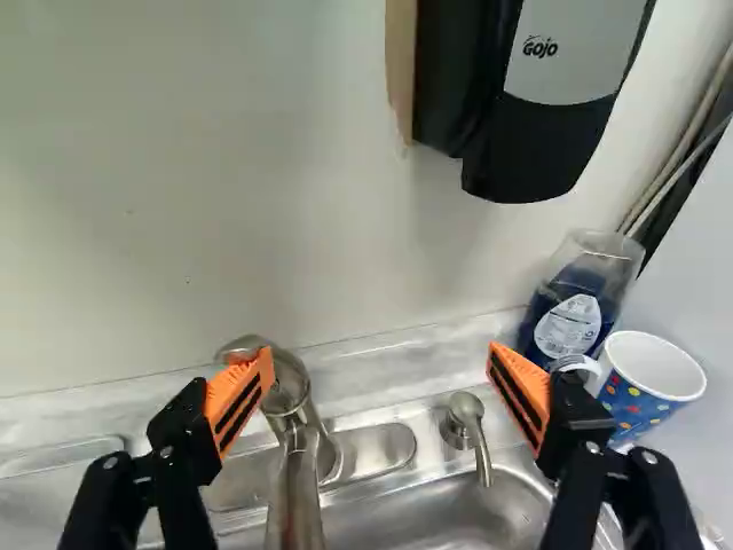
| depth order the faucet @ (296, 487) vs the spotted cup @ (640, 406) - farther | spotted cup |
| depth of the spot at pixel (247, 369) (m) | 0.148 |
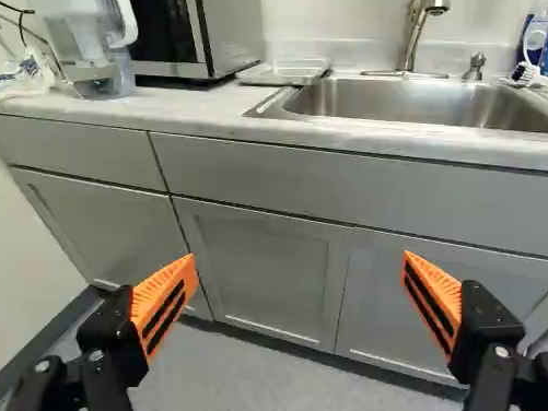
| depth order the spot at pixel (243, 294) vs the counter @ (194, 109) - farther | spot at pixel (243, 294) |
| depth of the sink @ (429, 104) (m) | 0.729 |
